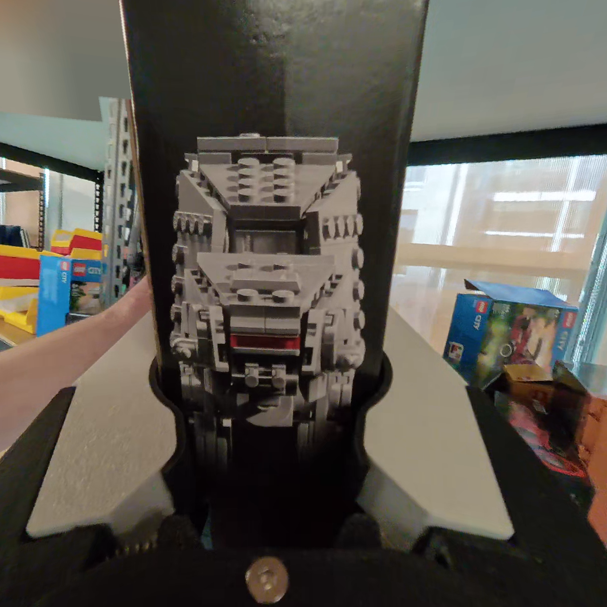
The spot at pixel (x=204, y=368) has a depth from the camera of 0.079 m.
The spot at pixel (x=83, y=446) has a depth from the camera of 0.066 m.
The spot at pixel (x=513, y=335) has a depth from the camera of 0.659 m.
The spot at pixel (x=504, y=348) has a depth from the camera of 0.655 m.
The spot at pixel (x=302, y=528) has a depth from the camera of 0.092 m.
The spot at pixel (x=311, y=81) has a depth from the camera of 0.069 m.
